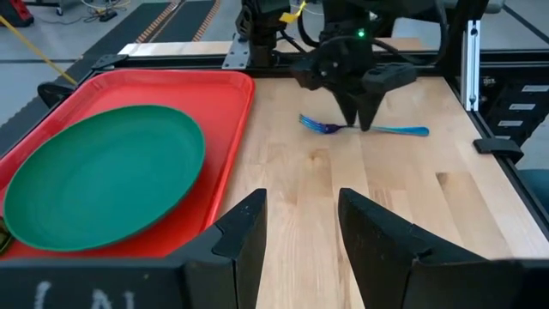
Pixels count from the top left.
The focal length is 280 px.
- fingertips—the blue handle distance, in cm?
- 38.7 cm
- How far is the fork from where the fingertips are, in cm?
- 34.9 cm
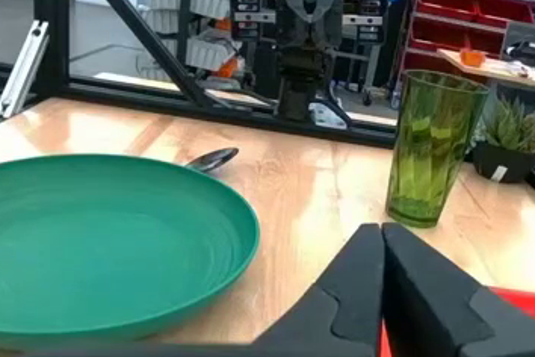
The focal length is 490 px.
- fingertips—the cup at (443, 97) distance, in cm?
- 40.2 cm
